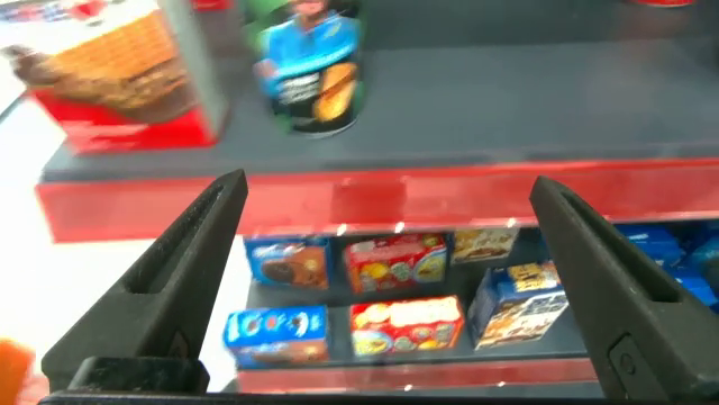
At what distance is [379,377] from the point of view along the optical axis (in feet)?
1.668

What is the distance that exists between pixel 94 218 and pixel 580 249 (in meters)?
0.256

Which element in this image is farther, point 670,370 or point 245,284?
point 245,284

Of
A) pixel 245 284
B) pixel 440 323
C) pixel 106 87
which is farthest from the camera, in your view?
pixel 245 284

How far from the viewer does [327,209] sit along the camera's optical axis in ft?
0.730

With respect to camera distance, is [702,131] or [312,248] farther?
[312,248]

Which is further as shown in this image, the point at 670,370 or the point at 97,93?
the point at 97,93

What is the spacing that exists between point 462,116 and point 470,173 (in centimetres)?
4.7

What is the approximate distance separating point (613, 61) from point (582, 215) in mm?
246

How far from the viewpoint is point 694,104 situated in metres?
0.244

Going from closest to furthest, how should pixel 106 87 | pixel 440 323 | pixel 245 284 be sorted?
1. pixel 106 87
2. pixel 440 323
3. pixel 245 284

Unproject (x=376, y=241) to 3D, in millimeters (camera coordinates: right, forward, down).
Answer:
(26, 540, 51)

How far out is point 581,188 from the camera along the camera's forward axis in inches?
8.58

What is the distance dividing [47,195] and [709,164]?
1.281 ft

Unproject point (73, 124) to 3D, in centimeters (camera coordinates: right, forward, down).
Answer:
(-16.8, 21.3, -4.8)

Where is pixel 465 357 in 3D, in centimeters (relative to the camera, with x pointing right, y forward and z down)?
(14.8, 50.8, 20.9)

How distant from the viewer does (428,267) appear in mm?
559

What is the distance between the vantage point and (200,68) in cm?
21.4

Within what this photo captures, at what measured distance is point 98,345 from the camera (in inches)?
2.57

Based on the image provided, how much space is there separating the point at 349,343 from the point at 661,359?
490 millimetres

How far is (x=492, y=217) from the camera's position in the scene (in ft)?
0.738

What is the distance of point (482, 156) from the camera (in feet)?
0.709

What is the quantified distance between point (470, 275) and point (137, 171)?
1.649ft
